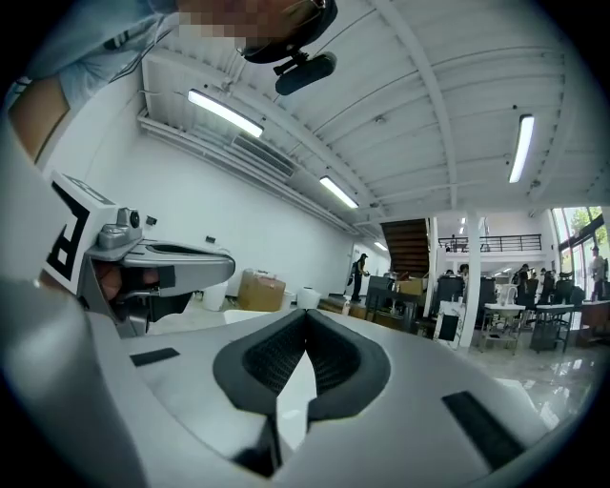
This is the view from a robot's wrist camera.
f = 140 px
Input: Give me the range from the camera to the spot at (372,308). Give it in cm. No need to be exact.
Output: 288 cm
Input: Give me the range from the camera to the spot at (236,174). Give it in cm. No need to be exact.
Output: 276 cm
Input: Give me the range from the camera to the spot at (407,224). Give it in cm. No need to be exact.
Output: 356 cm
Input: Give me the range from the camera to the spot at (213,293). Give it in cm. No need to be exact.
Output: 194 cm
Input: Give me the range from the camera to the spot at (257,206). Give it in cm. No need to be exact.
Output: 316 cm
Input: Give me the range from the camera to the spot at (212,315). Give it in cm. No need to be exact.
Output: 177 cm
